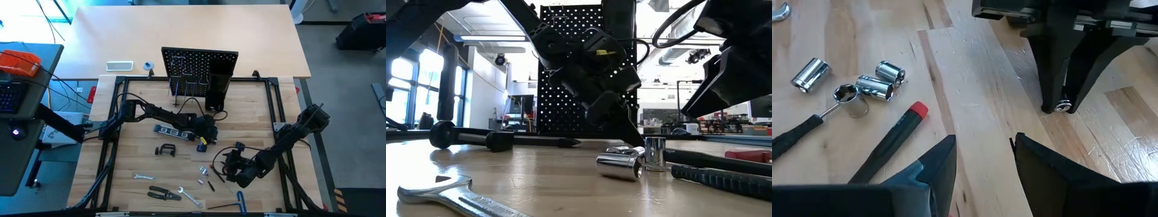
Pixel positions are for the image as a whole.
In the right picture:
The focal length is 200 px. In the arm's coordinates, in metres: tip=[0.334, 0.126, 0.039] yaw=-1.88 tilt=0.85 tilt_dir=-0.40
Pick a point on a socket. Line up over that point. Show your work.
Socket: pixel (1064, 108)
Where the gripper would land: (974, 162)
Gap right in the image ~ 0.087 m
Gap up in the image ~ 0.054 m
Image right, in the arm's axes = (cos(yaw), sin(yaw)) = (cos(-1.88), sin(-1.88)) = (-0.304, -0.953)
Image up, in the arm's axes = (-sin(yaw), cos(yaw)) = (0.953, -0.304)
Move = gap right * image right + gap up * image up = 0.087 * (-0.304, -0.953) + 0.054 * (0.953, -0.304) = (0.025, -0.099) m
New position = tip + move = (0.334, 0.126) + (0.025, -0.099) = (0.359, 0.027) m
Length of the move = sqrt(0.025**2 + (-0.099)**2) = 0.102 m
Lined up already (within 0.02 m)? 0.102 >= 0.02, so no
